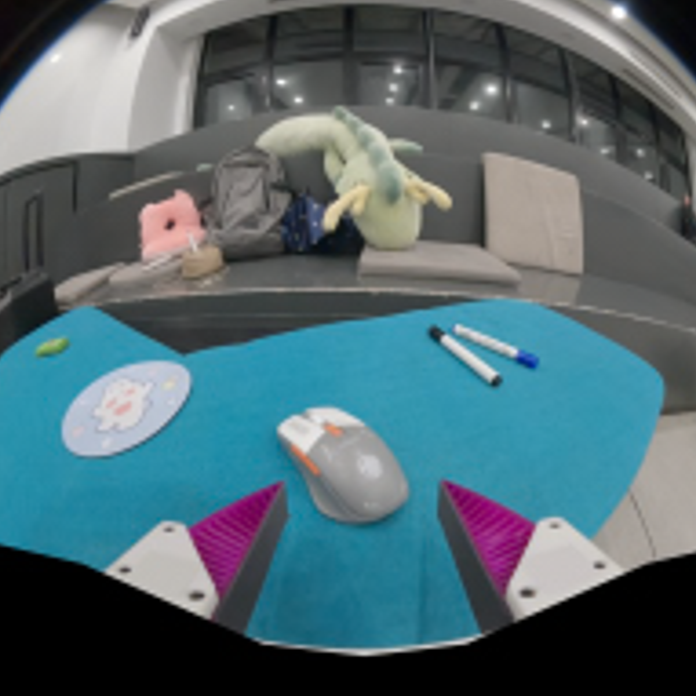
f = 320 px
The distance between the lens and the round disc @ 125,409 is 0.30 meters.
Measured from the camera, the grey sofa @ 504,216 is 1.06 meters away.
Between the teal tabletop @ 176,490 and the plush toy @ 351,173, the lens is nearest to the teal tabletop.
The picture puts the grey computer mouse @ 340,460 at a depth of 0.21 meters.
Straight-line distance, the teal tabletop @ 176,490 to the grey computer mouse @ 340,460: 0.14 meters.
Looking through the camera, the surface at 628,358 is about 0.41 meters away.
